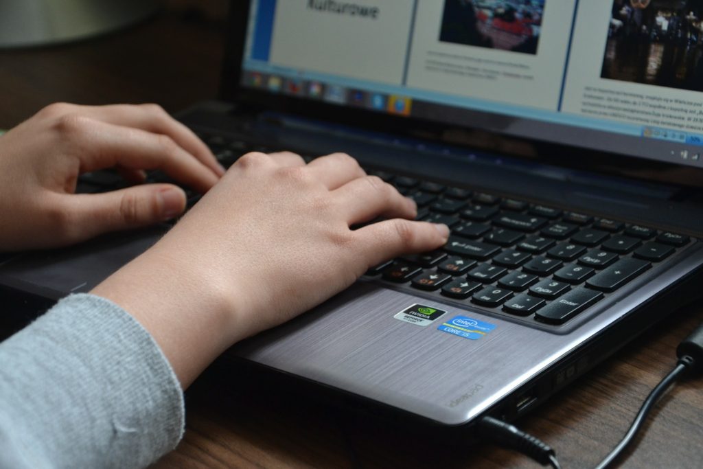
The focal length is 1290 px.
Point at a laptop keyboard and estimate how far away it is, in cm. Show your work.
Location: (494, 248)
Endpoints: (81, 176), (680, 248)
Size in pixels = sqrt((680 - 81)^2 + (248 - 176)^2) = 603 px
True size ≈ 29.0 cm
Distance = focal length * true size / size in pixels = 1290 * 29.0 / 603 = 62.0 cm
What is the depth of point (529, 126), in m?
0.72
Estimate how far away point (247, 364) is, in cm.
54.7
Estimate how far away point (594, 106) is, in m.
0.70
